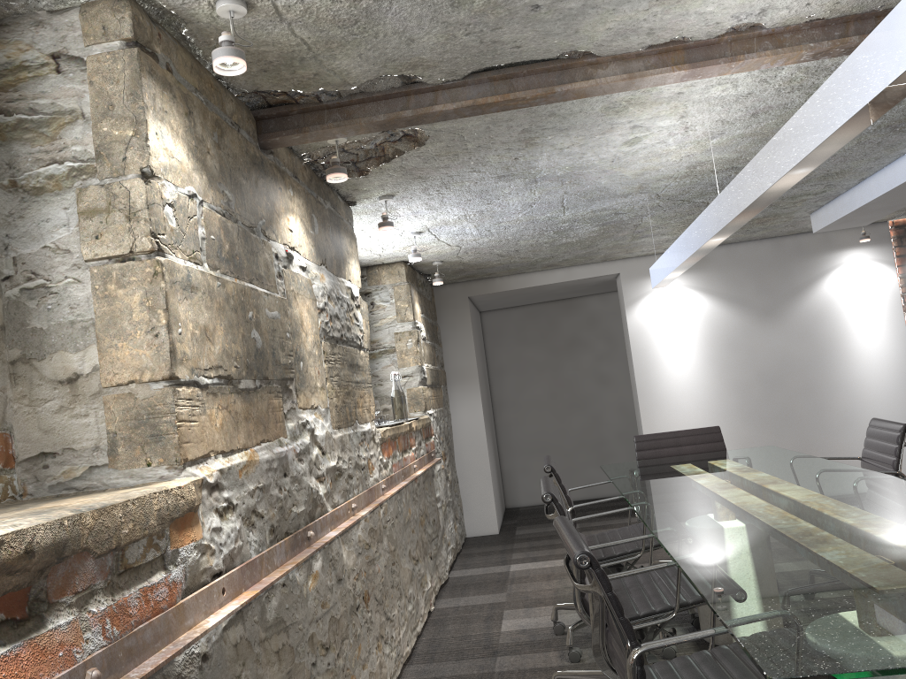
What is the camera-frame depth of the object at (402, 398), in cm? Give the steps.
Edges: (396, 372), (406, 419)
Actual size parallel to the image plane ~ 29.2 cm
Apparent size = sqrt((406 - 396)**2 + (419 - 372)**2) = 48 px
Focal length ~ 780 px
Depth = focal length * actual size / apparent size = 780 * 29.2 / 48 = 474.5 cm
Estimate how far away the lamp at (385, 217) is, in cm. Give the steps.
Edges: (386, 194), (385, 231)
Actual size parallel to the image plane ~ 17.2 cm
Apparent size = sqrt((386 - 385)**2 + (231 - 194)**2) = 37 px
Depth = focal length * actual size / apparent size = 780 * 17.2 / 37 = 362.6 cm
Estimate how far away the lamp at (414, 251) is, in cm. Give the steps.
Edges: (416, 231), (415, 263)
Actual size parallel to the image plane ~ 18.8 cm
Apparent size = sqrt((416 - 415)**2 + (263 - 231)**2) = 32 px
Depth = focal length * actual size / apparent size = 780 * 18.8 / 32 = 458.2 cm
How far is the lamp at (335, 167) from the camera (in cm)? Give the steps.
Edges: (335, 138), (337, 183)
Actual size parallel to the image plane ~ 15.8 cm
Apparent size = sqrt((337 - 335)**2 + (183 - 138)**2) = 45 px
Depth = focal length * actual size / apparent size = 780 * 15.8 / 45 = 273.9 cm
